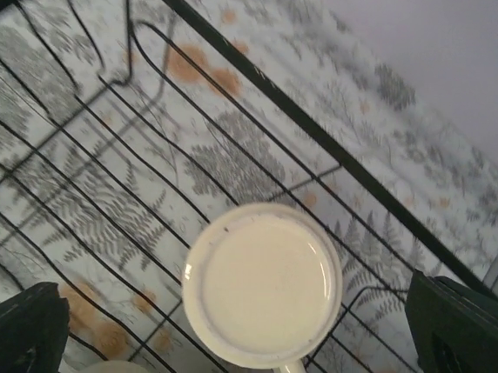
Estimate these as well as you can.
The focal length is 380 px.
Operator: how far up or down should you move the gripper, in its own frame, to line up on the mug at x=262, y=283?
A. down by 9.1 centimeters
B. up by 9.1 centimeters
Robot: A. down by 9.1 centimeters
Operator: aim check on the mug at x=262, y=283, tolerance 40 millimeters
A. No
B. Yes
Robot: A. No
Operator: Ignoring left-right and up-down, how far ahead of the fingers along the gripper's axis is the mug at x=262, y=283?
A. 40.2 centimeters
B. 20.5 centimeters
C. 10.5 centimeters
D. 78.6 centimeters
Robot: C. 10.5 centimeters
